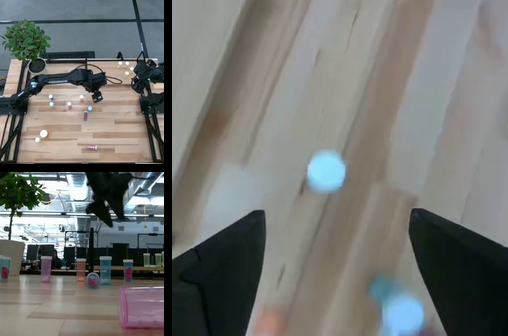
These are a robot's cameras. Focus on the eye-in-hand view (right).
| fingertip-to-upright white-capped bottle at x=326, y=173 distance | 9.6 cm |
